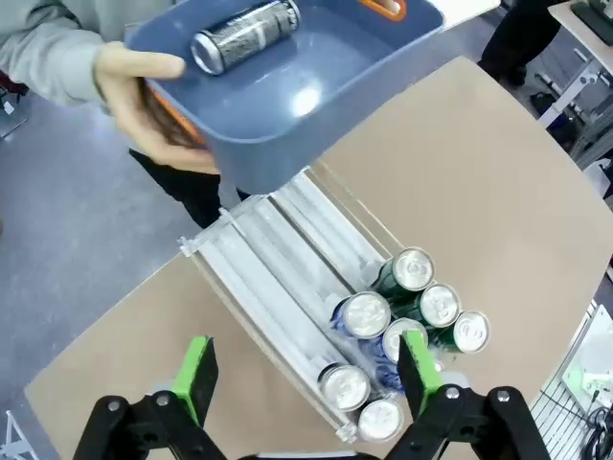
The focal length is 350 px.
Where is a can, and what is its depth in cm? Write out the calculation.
Pixel: (362, 315)
Endpoints: (351, 337), (373, 292)
Apparent size = sqrt((373 - 351)**2 + (337 - 292)**2) = 50 px
Physical size ~ 5.5 cm
Depth = focal length * physical size / apparent size = 350 * 5.5 / 50 = 38.5 cm
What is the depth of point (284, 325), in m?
0.48
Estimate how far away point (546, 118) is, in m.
1.35
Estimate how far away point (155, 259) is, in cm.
138.6
